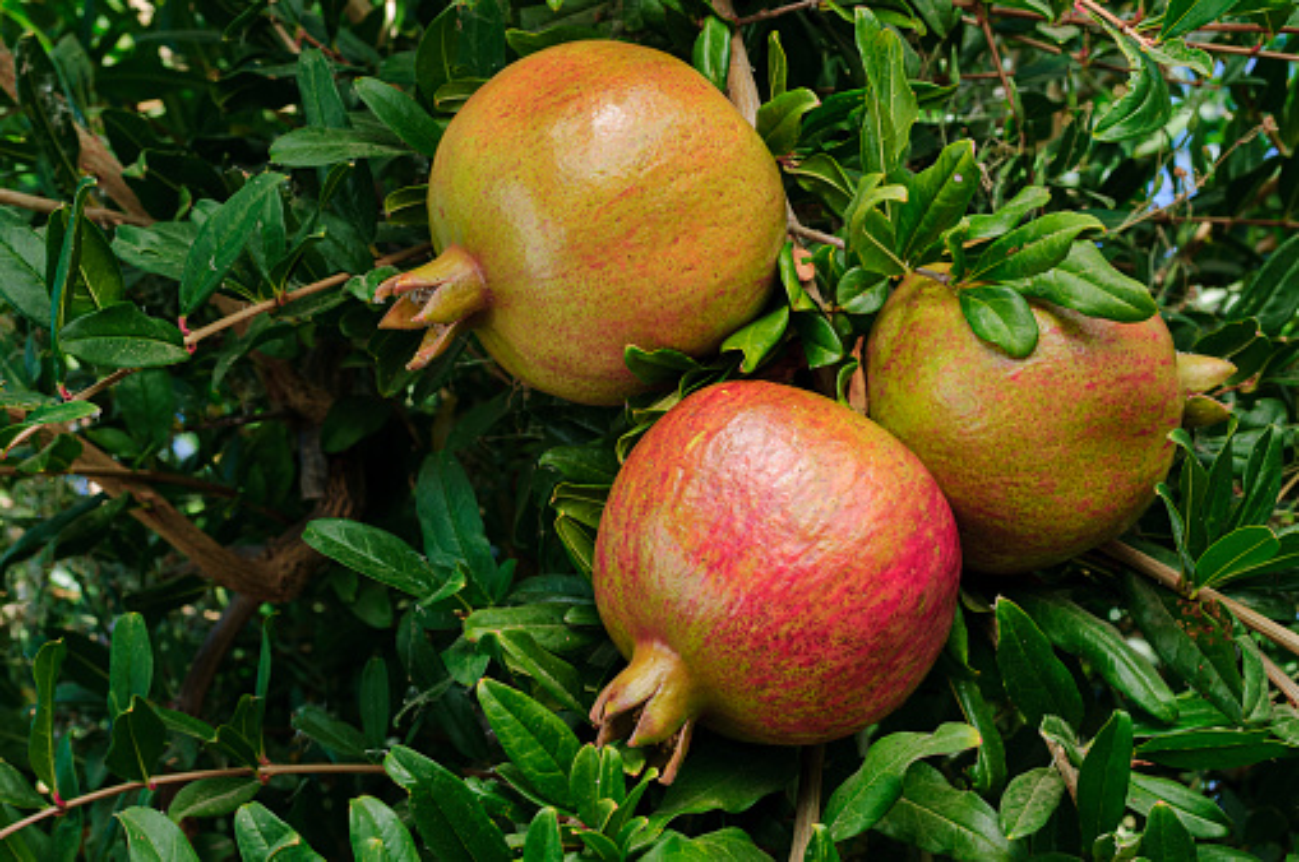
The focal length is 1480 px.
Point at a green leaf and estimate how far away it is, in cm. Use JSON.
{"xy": [884, 95], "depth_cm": 37.0}
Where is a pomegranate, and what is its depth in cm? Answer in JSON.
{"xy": [595, 220], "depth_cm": 35.1}
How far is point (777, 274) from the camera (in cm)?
37.7
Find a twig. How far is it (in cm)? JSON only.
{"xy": [292, 297], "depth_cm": 40.7}
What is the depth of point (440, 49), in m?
0.412
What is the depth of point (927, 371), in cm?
35.9
